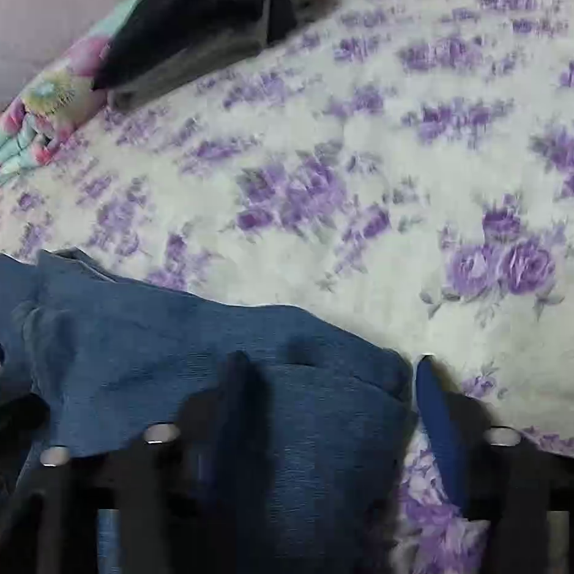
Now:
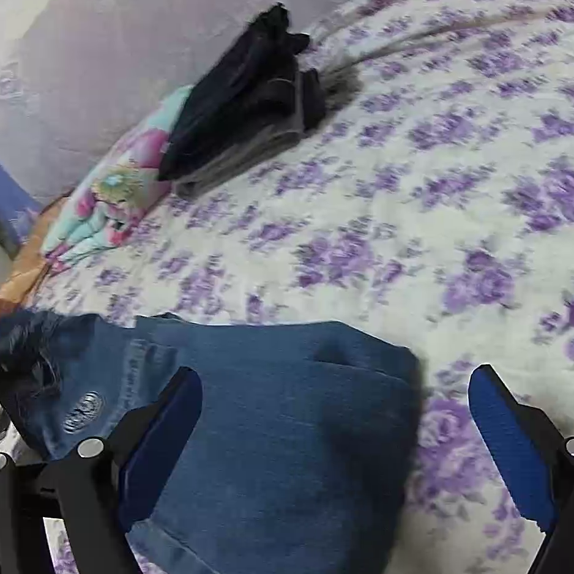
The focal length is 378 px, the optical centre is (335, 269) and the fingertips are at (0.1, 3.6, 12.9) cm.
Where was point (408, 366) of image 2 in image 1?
[397, 377]
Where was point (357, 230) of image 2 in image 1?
[325, 157]
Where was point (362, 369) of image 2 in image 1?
[331, 372]
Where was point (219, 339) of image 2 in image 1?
[135, 310]
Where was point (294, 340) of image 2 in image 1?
[243, 330]
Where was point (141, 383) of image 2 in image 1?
[34, 354]
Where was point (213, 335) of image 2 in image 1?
[127, 300]
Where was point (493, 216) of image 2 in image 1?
[518, 165]
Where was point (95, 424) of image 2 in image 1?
out of view
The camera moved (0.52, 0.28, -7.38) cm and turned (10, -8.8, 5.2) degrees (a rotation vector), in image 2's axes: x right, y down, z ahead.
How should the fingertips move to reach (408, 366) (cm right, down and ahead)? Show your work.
Same point in image 1: (397, 377)
Lens distortion: small
With the camera's turn undone = (397, 377) rotated by (-10, 8.8, -5.2) degrees = (479, 450)
Disparity in y = 450 − 366 = 84 px
Pixels from centre = 450 − 269 = 181 px
Depth = (focal length × move down − pixels from centre × move ahead) ÷ disparity = (378 × 0.28 − 181 × (-7.38)) ÷ 84 = (105.84 − (-1335.78)) ÷ 84 = 1441.62 ÷ 84 = 17.2 cm
Right of the camera ≈ 3.5 cm
Down from the camera ≈ 4.6 cm
Offset = (right, down, depth) − fingertips = (3.5, 4.6, 17.2) − (0.1, 3.6, 12.9) = (3.4, 1.0, 4.3) cm
If I closed now, would that point be between the fingertips? no
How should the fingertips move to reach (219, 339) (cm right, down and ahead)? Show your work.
Same point in image 1: (135, 310)
Lens distortion: significant, but it mostly cancels in the depth
With the camera's turn undone = (135, 310) rotated by (-10, 8.8, -5.2) degrees = (206, 389)
Disparity in y = 389 − 339 = 50 px
Pixels from centre = 389 − 269 = 120 px
Depth = (focal length × move down − pixels from centre × move ahead) ÷ disparity = (378 × 0.28 − 120 × (-7.38)) ÷ 50 = (105.84 − (-885.6)) ÷ 50 = 991.44 ÷ 50 = 19.8 cm
Right of the camera ≈ -6.3 cm
Down from the camera ≈ 3.9 cm
Offset = (right, down, depth) − fingertips = (-6.3, 3.9, 19.8) − (0.1, 3.6, 12.9) = (-6.4, 0.3, 6.9) cm
If I closed now, would that point be between the fingertips? no
